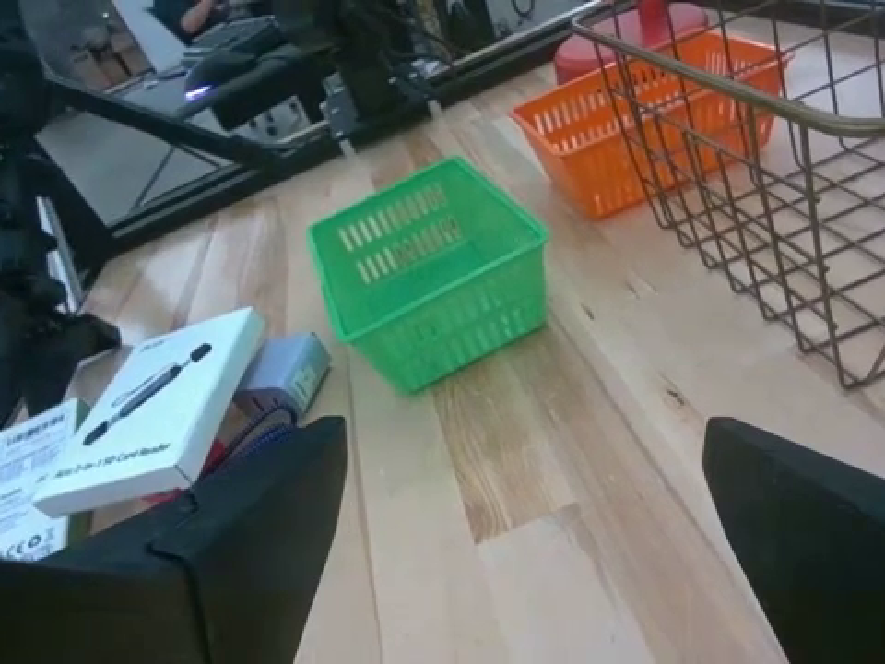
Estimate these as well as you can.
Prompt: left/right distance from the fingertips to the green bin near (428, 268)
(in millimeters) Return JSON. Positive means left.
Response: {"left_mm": 40}

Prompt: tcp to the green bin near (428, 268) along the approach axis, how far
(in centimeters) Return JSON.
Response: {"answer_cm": 30.7}

